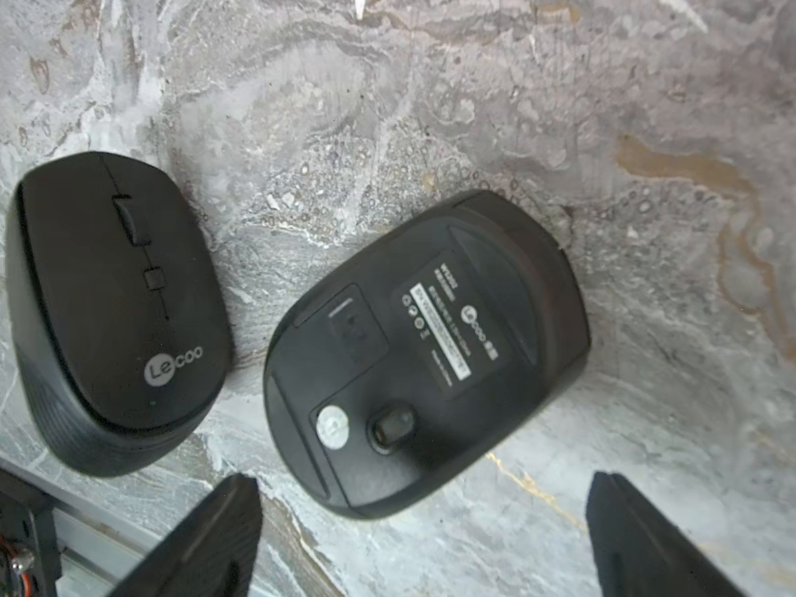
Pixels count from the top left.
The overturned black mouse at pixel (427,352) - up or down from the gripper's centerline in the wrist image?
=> Up.
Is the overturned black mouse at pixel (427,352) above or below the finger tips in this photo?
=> In the photo, the overturned black mouse at pixel (427,352) is above the finger tips.
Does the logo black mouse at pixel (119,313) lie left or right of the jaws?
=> Confirmed: left.
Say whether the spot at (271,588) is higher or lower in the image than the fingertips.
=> The spot at (271,588) is lower in the image.
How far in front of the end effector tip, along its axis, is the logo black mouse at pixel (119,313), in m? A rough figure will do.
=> Approximately 0.05 m.
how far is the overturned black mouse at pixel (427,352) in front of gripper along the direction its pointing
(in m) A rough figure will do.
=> 0.02 m in the pointing direction.
